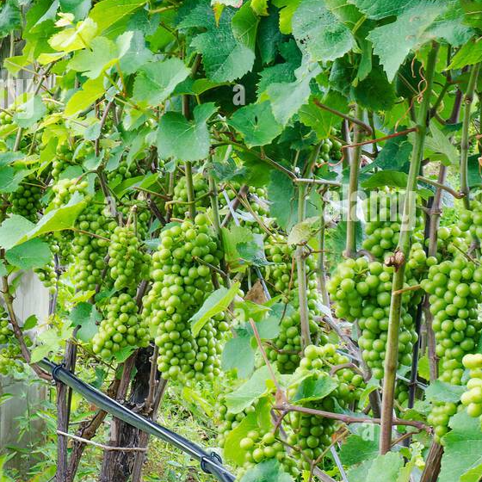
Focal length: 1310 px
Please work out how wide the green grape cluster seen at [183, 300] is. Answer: 0.10 metres.
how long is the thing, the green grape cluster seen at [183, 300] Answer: 0.20 metres.
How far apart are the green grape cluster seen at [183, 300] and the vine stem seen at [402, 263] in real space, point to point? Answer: 0.44 metres.
